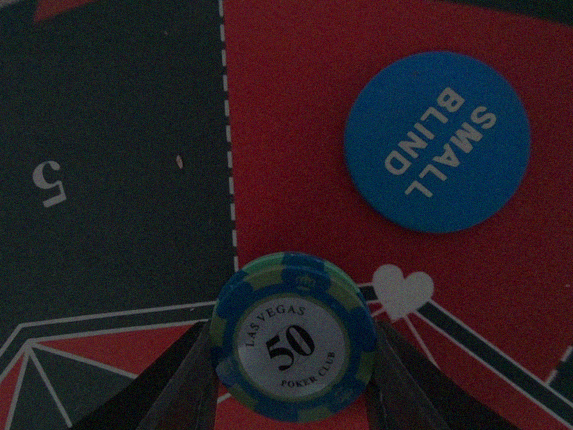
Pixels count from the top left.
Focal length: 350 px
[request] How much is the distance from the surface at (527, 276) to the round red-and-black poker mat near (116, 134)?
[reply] Roughly 0.124 meters in a straight line.
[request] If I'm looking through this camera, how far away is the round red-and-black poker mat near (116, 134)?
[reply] 0.105 meters.
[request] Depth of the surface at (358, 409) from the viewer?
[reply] Roughly 0.097 meters from the viewpoint.
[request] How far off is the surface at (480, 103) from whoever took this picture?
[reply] Roughly 0.092 meters.
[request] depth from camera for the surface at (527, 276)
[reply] I'd say 0.094 meters.
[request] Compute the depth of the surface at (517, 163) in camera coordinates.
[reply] Close to 0.092 meters.
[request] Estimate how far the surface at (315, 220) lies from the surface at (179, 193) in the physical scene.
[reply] It's about 0.041 meters.
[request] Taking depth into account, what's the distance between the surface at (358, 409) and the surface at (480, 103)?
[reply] 0.090 meters
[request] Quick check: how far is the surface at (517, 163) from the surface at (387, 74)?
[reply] roughly 0.042 meters
